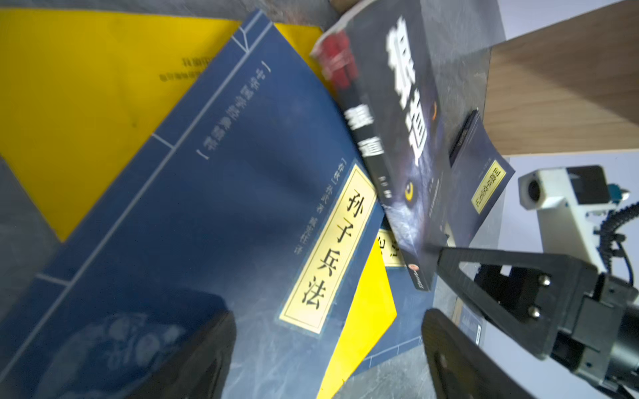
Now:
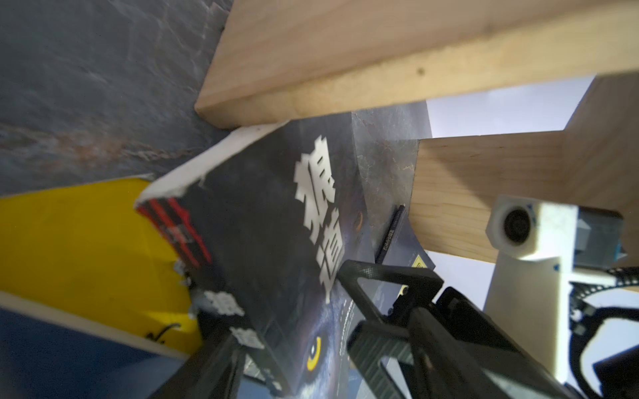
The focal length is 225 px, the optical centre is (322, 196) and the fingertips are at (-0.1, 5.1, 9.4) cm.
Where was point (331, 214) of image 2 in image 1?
[414, 92]
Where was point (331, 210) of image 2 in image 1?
[414, 89]
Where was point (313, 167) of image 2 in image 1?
[398, 43]
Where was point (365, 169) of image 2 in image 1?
[436, 65]
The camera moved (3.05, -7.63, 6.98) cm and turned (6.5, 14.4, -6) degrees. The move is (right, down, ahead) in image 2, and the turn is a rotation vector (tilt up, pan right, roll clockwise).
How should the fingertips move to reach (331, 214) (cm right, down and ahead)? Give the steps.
Same point in image 1: (414, 92)
Lens distortion: small, but non-square pixels can throw off triangulation
Depth ≈ 14.2 cm
Right of the camera = (x - centre x) · depth / focal length = (331 - 322) · 14.2 / 225 = 0.6 cm
Down from the camera = (y - centre y) · depth / focal length = (214 - 196) · 14.2 / 225 = 1.1 cm
From the fingertips = (right, down, depth) - fingertips = (0.6, 1.1, 14.2) - (-0.1, 5.1, 9.4) = (0.7, -4.0, 4.8) cm
Between the fingers? no
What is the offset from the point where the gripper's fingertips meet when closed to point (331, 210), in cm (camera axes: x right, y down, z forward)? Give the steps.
Same point in image 1: (414, 89)
Lens distortion: small, but non-square pixels can throw off triangulation
Depth ≈ 14.4 cm
Right of the camera = (x - centre x) · depth / focal length = (331 - 322) · 14.4 / 225 = 0.6 cm
Down from the camera = (y - centre y) · depth / focal length = (210 - 196) · 14.4 / 225 = 0.9 cm
From the fingertips = (right, down, depth) - fingertips = (0.6, 0.9, 14.4) - (-0.1, 5.1, 9.4) = (0.7, -4.2, 5.0) cm
Between the fingers? no
